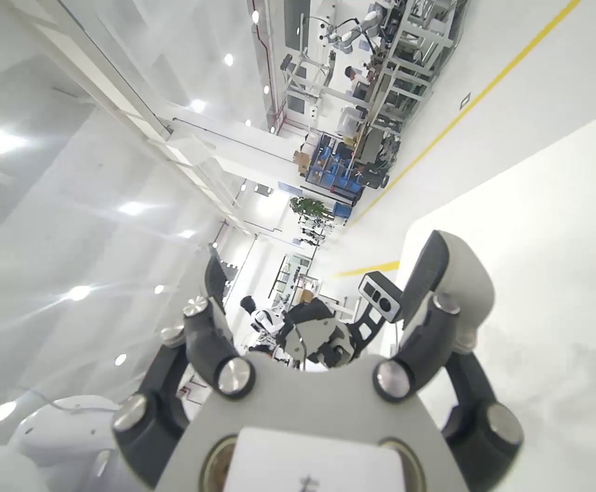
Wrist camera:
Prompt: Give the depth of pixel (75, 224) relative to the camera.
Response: 3.723 meters, roughly.

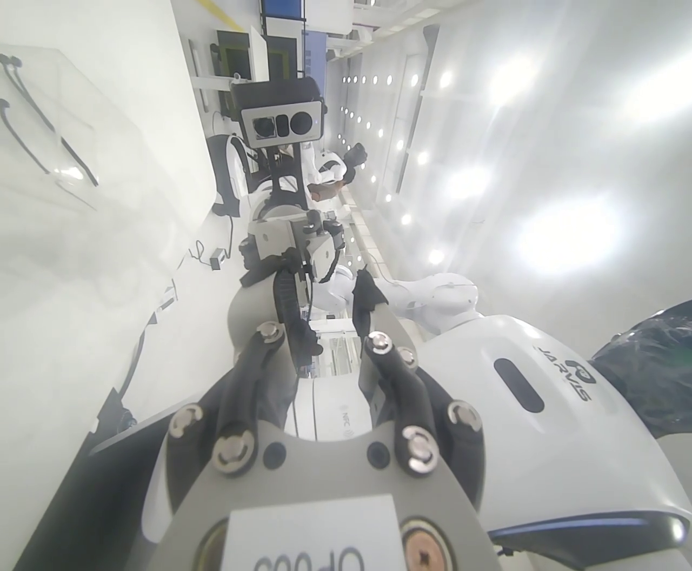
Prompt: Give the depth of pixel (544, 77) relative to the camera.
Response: 3.342 meters, roughly.

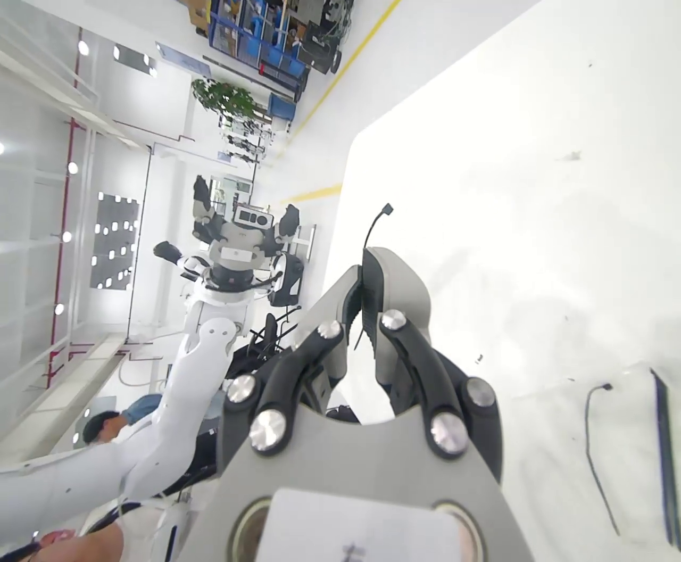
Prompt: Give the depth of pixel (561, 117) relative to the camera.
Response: 0.219 meters, roughly.

